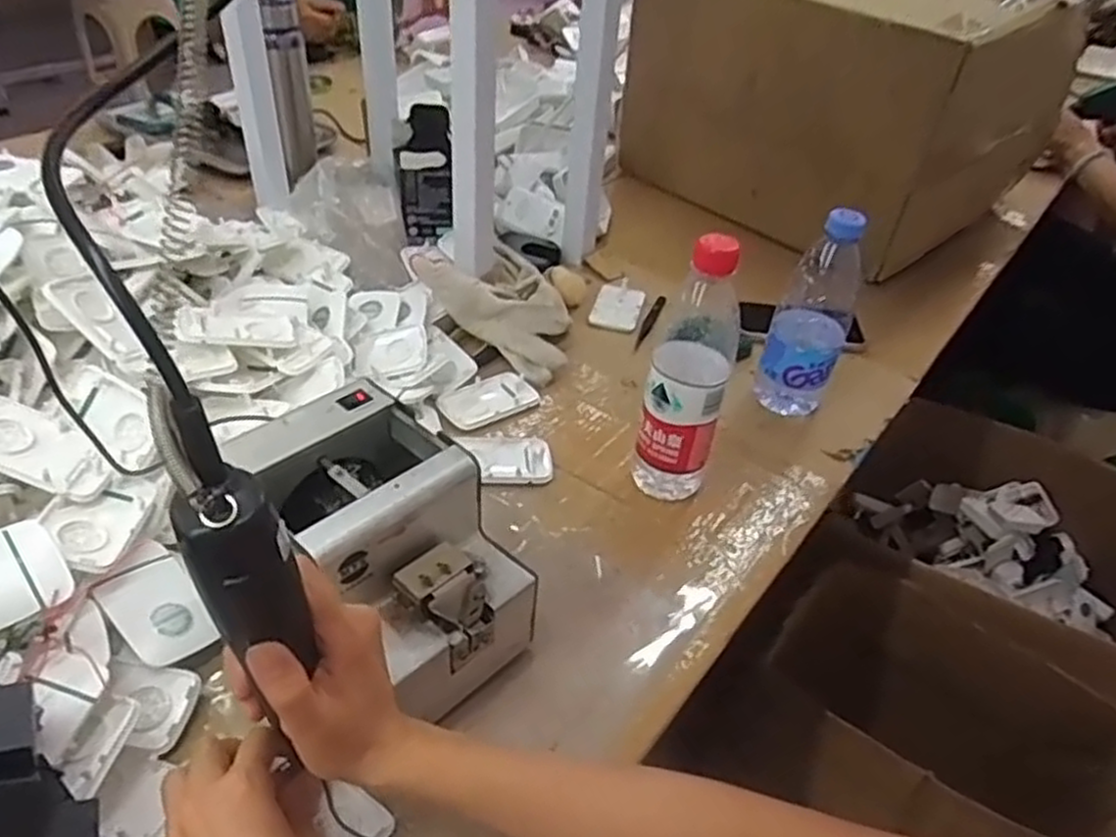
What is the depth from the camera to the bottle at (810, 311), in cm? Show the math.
Edges: (849, 208), (780, 415)
Actual size across the line of sight ≈ 20.4 cm
Size in pixels = √((849 − 780)² + (415 − 208)²) = 218 px
Focal length ≈ 780 px
Distance = focal length × actual size ÷ size in pixels = 780 × 20.4 ÷ 218 = 73.0 cm
